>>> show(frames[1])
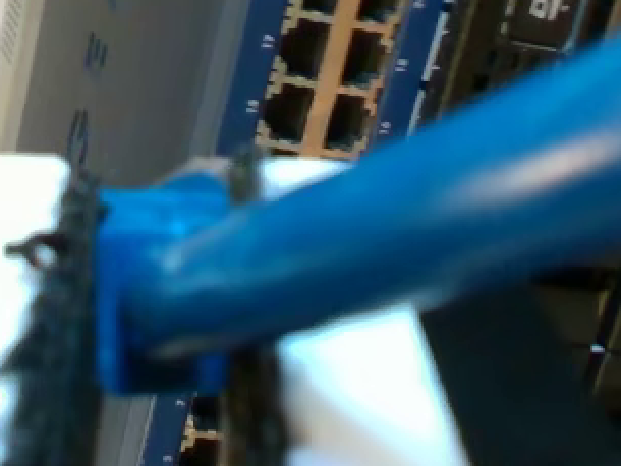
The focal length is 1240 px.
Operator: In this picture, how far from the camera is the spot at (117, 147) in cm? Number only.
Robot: 33.7
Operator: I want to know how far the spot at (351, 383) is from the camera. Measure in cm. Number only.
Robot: 7.9
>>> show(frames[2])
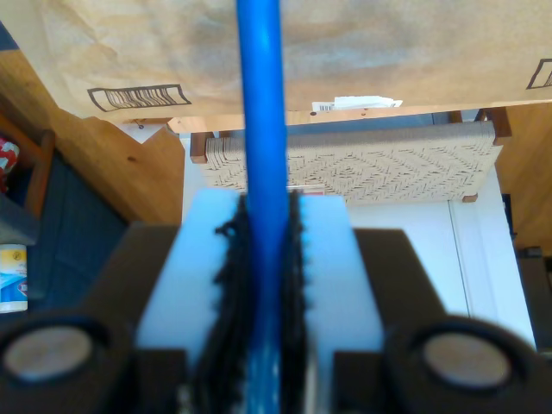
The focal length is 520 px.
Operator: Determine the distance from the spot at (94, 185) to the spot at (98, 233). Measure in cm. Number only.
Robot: 23.0
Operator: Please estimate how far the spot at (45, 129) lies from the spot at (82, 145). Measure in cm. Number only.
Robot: 15.4
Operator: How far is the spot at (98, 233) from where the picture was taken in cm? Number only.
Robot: 241.6
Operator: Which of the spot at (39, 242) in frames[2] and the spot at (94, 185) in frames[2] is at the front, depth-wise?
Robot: spot at (39, 242) in frames[2]
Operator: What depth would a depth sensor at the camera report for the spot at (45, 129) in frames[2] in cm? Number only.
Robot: 206.9
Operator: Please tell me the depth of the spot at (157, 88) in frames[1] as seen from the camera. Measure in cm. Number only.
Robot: 30.7
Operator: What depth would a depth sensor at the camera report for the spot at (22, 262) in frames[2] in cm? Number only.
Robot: 183.7
